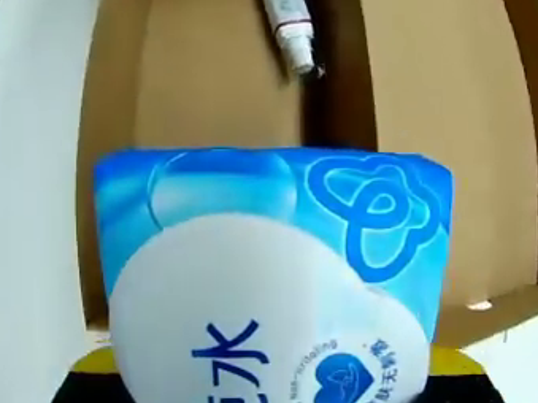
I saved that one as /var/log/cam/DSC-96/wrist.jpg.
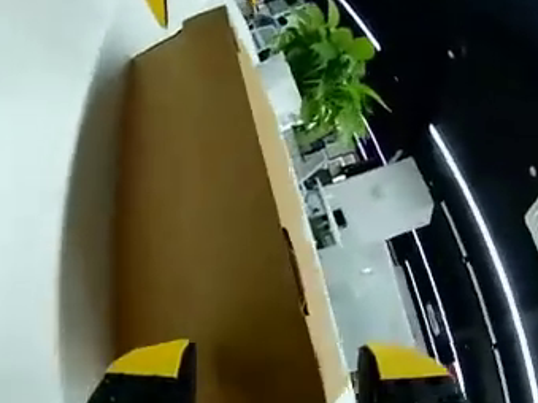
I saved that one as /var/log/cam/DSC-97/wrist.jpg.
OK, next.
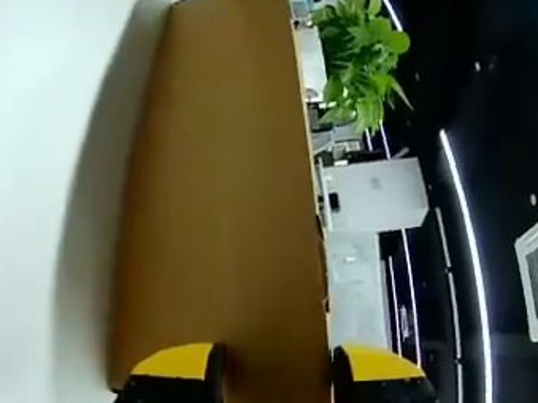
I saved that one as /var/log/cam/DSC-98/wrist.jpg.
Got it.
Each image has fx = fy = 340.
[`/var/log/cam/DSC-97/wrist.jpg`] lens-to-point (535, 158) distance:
84 inches
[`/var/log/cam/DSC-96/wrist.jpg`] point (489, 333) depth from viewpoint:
6 inches
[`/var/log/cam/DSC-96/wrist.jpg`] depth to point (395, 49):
7 inches
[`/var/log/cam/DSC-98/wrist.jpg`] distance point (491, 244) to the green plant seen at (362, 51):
133 inches
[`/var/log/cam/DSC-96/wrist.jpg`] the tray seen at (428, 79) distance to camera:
7 inches
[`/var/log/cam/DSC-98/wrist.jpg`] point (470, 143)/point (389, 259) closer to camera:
point (470, 143)
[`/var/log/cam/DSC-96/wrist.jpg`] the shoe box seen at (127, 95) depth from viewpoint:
9 inches
